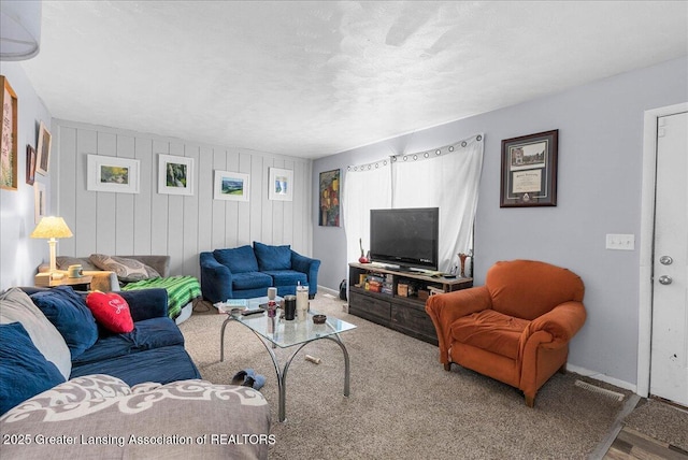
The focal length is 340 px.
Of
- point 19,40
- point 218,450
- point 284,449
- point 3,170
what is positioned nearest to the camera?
point 218,450

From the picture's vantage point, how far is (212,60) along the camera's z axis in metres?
2.51

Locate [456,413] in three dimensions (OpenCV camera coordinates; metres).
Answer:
(0.74, 1.20, 2.24)

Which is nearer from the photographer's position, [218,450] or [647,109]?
[218,450]

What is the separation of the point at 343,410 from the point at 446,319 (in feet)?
3.56

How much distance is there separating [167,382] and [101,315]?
959 millimetres

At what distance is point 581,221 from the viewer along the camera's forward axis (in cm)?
286

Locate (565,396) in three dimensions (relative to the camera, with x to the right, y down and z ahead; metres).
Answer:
(1.62, 1.21, 2.49)

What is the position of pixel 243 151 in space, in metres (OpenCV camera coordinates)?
(-1.64, -1.29, 5.57)

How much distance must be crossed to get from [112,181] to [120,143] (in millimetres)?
522

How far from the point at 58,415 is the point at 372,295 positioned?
3661mm

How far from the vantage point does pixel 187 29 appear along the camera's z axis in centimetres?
210

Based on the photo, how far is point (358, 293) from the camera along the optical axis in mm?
4410

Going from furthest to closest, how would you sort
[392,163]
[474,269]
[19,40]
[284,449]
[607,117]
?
[392,163] > [474,269] > [607,117] > [284,449] > [19,40]

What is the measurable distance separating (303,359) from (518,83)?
9.84 feet

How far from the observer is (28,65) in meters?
2.66

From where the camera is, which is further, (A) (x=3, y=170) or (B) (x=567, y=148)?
(B) (x=567, y=148)

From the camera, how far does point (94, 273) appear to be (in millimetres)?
3525

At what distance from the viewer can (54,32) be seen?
85.4 inches

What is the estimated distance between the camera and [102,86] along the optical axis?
306cm

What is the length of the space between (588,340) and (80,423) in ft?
11.0

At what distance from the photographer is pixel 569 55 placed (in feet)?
7.73

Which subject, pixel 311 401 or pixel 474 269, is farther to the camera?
pixel 474 269
